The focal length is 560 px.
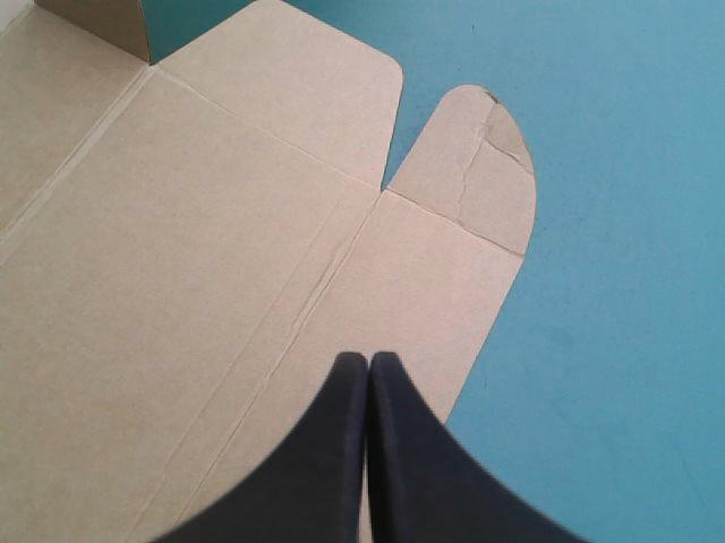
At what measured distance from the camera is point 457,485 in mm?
72

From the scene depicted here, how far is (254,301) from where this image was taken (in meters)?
0.327

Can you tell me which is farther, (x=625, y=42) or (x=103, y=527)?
(x=625, y=42)

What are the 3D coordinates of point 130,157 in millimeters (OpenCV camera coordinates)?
(-145, -55, 354)

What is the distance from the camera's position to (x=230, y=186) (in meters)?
0.354

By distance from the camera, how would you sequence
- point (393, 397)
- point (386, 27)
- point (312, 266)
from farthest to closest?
point (386, 27), point (312, 266), point (393, 397)

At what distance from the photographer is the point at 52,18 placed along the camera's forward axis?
0.389 meters

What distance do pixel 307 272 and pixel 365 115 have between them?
0.124 meters

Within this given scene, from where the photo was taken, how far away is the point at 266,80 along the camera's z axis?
1.277 ft

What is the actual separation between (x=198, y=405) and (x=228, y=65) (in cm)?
22.9

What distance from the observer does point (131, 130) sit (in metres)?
0.362

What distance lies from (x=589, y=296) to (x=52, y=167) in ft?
1.119

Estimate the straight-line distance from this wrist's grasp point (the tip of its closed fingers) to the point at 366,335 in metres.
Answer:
0.206

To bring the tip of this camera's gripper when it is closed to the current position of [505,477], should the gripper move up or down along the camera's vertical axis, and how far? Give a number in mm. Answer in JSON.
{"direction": "down", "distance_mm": 94}

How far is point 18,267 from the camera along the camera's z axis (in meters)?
0.323

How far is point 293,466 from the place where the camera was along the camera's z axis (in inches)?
3.00

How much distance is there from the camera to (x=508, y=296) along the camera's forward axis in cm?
34.7

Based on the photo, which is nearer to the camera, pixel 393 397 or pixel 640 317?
pixel 393 397

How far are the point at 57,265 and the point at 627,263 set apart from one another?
0.347 m

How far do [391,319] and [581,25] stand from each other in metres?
0.286

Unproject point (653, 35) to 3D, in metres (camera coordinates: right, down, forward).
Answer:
(0.227, -0.163, 0.439)

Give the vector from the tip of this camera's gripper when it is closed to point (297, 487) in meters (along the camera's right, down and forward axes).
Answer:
(-0.009, -0.002, -0.052)

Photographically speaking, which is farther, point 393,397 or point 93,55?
point 93,55

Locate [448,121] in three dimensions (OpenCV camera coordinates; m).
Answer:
(0.061, -0.088, 0.396)

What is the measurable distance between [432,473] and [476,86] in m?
0.373

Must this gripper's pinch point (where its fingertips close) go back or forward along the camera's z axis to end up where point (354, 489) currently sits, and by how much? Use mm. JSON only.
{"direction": "back", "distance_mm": 51}

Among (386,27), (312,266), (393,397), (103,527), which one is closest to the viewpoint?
(393,397)
